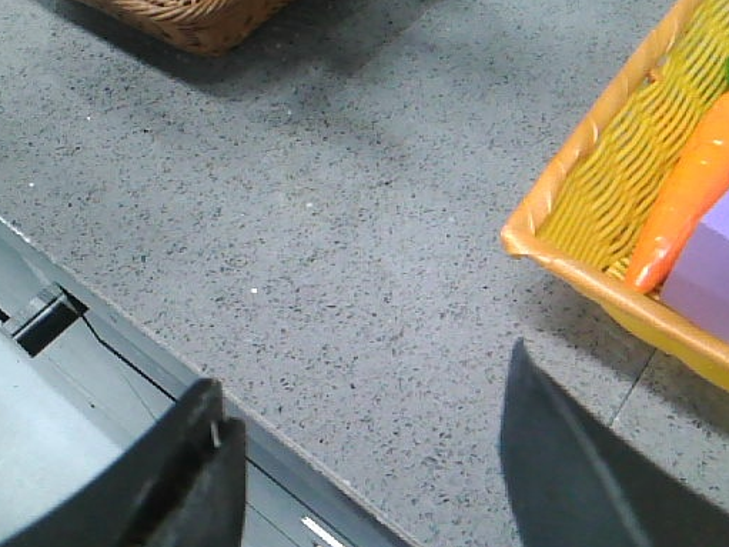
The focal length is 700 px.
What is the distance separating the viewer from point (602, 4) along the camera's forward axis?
19.23 inches

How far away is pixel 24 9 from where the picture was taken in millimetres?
522

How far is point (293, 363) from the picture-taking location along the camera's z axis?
0.340 meters

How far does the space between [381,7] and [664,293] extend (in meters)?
0.291

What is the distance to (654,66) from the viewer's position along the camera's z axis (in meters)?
0.364

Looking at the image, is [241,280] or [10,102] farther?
[10,102]

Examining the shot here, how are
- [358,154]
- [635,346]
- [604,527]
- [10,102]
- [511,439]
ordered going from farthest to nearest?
[10,102] → [358,154] → [635,346] → [511,439] → [604,527]

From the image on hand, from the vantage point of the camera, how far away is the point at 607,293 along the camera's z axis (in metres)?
0.271

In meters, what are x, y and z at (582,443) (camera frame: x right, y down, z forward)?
(0.027, 0.021, 0.088)

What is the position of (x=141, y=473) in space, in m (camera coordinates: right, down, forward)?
(-0.026, 0.023, 0.084)

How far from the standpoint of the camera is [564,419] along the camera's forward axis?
94mm

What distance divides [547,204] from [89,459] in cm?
115.4

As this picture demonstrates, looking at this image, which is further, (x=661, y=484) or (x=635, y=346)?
(x=635, y=346)

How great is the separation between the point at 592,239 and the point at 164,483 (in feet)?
0.934

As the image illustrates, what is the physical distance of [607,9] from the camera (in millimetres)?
485

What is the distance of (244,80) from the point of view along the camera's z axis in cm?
46.0

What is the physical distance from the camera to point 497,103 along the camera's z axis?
436 millimetres

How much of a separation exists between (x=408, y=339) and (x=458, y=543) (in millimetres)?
94

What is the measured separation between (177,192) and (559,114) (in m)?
0.235

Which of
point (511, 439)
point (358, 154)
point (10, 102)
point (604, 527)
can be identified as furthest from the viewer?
point (10, 102)

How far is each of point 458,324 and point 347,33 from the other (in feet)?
0.797

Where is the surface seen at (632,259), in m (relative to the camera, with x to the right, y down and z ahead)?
(0.127, -0.007, 0.336)

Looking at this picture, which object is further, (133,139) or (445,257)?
(133,139)
